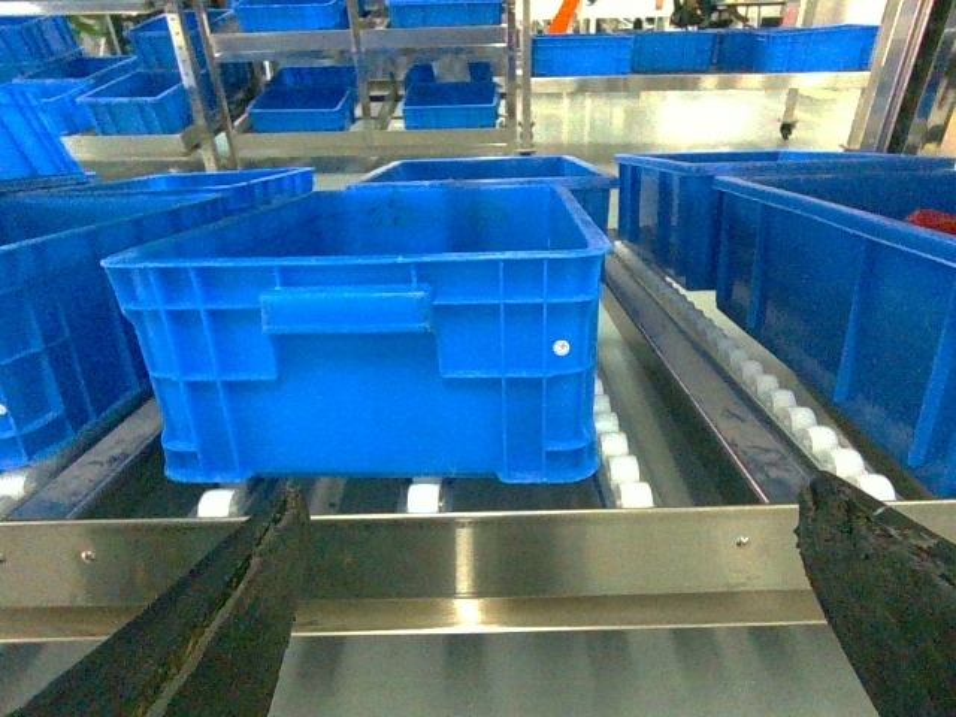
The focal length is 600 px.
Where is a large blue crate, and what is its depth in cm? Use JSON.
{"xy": [420, 320], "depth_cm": 35.3}
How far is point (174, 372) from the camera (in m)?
0.40
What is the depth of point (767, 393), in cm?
59.1
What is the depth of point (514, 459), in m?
0.41
